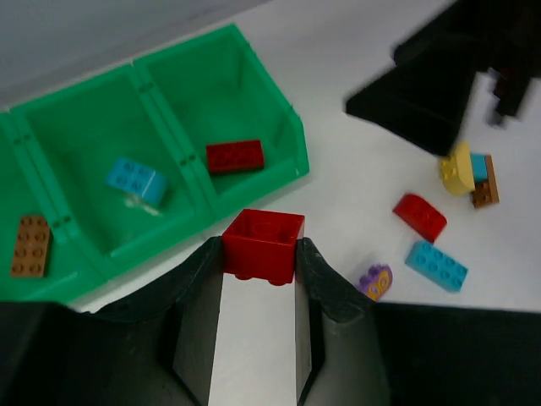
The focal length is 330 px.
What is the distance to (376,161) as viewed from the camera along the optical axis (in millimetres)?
422

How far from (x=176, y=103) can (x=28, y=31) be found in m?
0.17

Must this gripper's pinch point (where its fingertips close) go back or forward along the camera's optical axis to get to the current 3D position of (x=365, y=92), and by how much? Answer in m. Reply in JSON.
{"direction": "forward", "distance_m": 0.056}

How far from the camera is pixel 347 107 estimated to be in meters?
0.22

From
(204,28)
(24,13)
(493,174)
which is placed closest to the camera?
(24,13)

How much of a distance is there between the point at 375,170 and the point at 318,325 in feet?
1.24

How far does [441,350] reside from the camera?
3.2 centimetres

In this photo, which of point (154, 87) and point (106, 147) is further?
point (106, 147)

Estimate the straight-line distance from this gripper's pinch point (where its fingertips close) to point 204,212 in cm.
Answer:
19.4

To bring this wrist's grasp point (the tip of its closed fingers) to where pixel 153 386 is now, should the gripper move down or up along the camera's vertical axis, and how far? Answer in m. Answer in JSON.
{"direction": "down", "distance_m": 0.020}

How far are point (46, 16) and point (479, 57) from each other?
1.363ft

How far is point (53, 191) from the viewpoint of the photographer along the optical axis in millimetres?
287

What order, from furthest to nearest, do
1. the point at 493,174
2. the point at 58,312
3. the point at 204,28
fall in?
the point at 204,28 > the point at 493,174 > the point at 58,312

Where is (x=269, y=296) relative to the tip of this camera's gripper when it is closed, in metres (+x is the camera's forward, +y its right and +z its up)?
(0.213, 0.008, -0.080)

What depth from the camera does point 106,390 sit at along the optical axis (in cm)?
5.1

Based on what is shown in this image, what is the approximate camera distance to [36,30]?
359 millimetres

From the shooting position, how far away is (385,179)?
41.7 centimetres

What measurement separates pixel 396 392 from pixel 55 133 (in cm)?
39.4

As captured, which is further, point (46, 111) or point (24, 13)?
point (24, 13)

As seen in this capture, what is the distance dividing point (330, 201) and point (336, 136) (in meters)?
0.09

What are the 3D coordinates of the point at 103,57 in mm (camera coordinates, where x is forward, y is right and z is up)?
(427, -213, 197)

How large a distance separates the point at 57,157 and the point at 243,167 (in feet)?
0.64

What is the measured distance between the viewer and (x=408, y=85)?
0.18 metres

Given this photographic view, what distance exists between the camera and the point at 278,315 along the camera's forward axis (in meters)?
0.36

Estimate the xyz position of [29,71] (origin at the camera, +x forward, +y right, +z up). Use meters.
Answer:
(0.396, -0.288, 0.166)

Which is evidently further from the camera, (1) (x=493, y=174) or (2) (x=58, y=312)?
(1) (x=493, y=174)

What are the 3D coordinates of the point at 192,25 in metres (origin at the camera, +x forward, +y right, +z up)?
(0.455, -0.104, 0.254)
